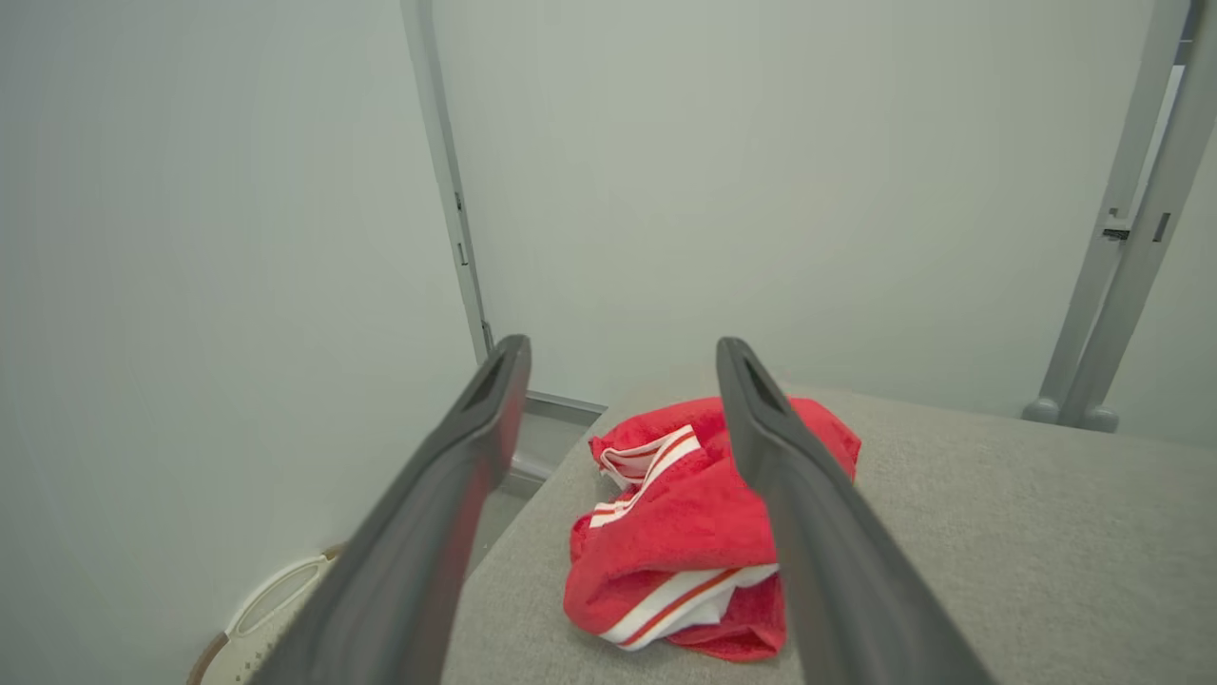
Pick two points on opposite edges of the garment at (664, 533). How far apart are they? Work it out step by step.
Actual size ≈ 14.9 cm
Endpoints: (649, 412), (678, 644)
Size in the image = √((678 - 649)² + (644 - 412)²) = 234 px
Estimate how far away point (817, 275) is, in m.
0.68
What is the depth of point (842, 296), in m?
0.68
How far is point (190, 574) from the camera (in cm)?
43.6
